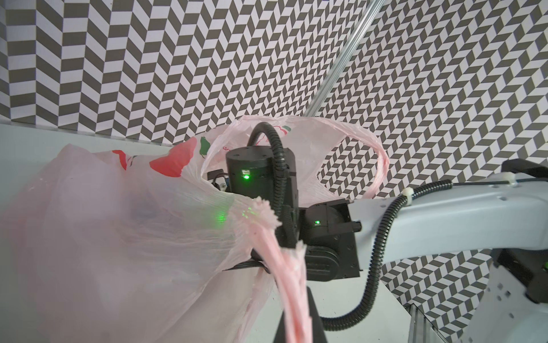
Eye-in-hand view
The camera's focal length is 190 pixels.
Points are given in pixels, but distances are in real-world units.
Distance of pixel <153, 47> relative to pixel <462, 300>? About 1000 millimetres apart.
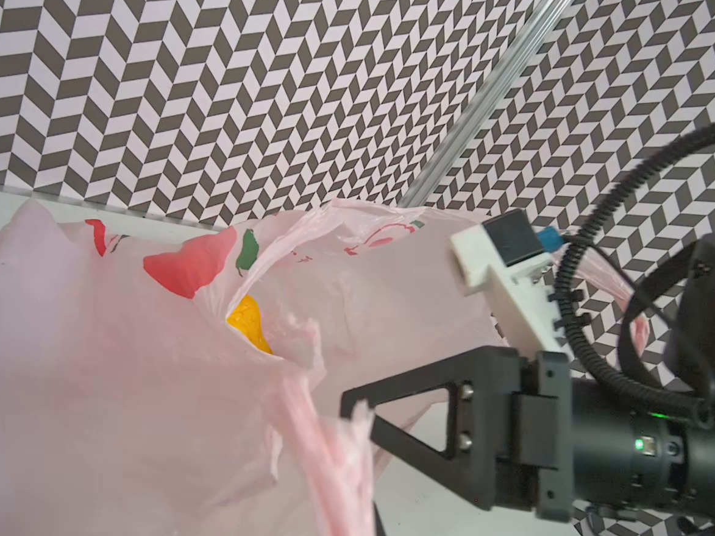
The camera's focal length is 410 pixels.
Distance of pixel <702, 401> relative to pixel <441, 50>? About 589 millimetres apart.
